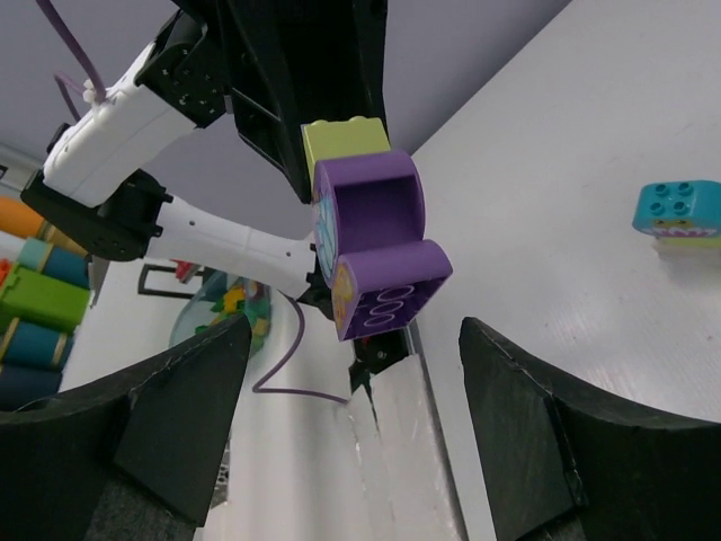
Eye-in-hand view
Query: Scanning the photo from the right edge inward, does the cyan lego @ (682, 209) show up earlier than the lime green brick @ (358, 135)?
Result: Yes.
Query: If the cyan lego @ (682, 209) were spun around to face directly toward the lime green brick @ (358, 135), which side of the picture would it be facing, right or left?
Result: Left.
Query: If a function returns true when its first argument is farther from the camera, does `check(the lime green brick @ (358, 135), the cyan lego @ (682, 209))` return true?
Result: No.
